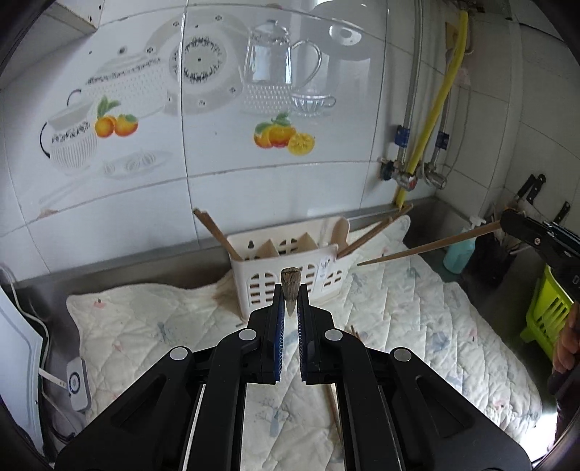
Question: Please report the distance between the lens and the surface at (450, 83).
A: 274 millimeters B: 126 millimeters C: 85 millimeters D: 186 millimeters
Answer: A

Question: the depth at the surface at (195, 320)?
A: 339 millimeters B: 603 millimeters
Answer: A

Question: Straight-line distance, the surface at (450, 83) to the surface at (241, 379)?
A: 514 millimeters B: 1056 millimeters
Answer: A

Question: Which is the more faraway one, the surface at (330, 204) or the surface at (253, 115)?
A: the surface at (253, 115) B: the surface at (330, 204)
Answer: B

